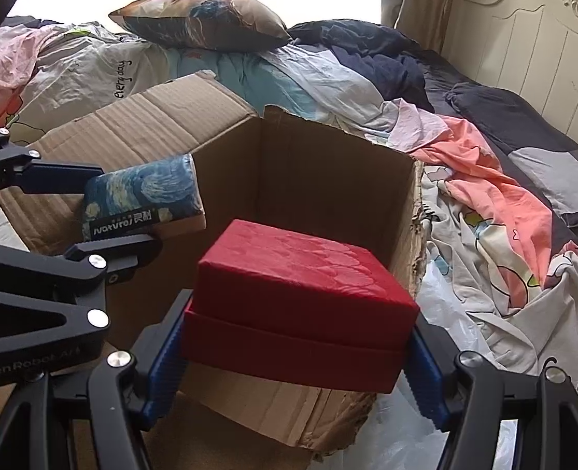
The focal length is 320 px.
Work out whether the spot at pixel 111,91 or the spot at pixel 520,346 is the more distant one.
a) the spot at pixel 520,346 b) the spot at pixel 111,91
b
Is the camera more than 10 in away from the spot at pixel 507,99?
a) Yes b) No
a
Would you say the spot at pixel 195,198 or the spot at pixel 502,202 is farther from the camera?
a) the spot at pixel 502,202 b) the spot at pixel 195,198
a
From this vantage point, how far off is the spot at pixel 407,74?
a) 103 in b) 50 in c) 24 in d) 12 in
c
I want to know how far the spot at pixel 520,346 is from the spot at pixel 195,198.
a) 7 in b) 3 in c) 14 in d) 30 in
c
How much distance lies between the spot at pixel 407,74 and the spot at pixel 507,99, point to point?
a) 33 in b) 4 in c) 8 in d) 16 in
d
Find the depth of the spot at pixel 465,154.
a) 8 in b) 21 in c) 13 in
b
